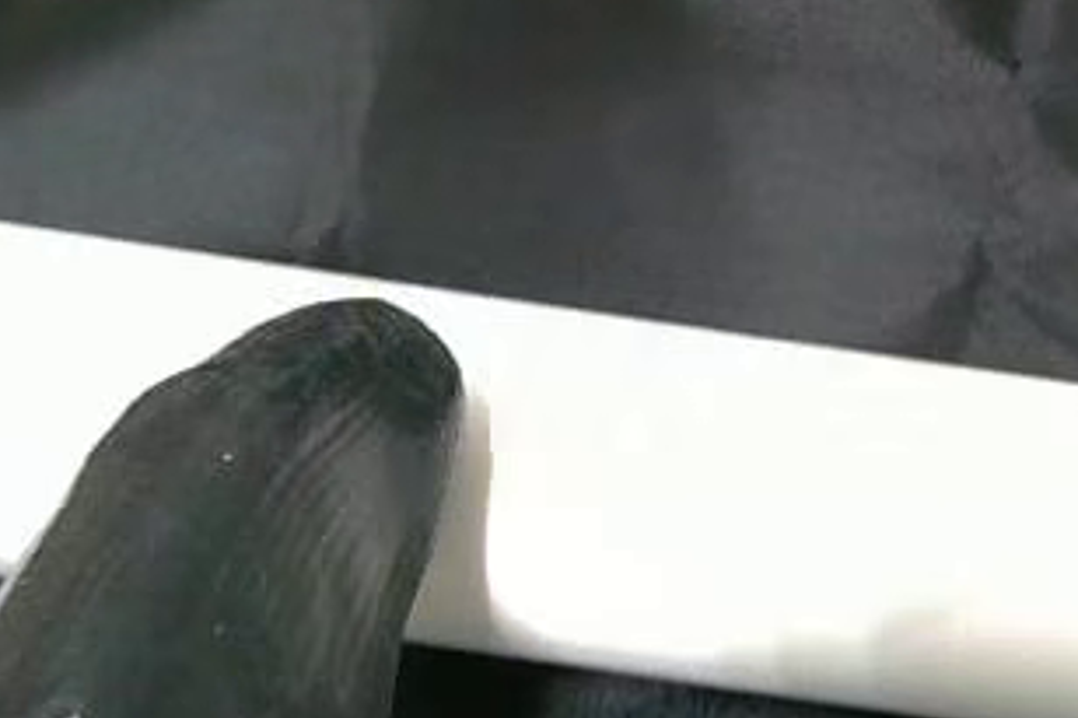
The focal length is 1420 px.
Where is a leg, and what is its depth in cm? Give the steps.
Pixel: (750, 541)
Edges: (553, 659), (604, 317)
Size in pixels = sqrt((604 - 553)^2 + (659 - 317)^2) = 346 px
Real size: about 2.7 cm
Depth = focal length * real size / size in pixels = 1420 * 2.7 / 346 = 11.1 cm
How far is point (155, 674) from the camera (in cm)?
6.2
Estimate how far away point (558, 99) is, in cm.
15.5
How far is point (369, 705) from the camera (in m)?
0.084
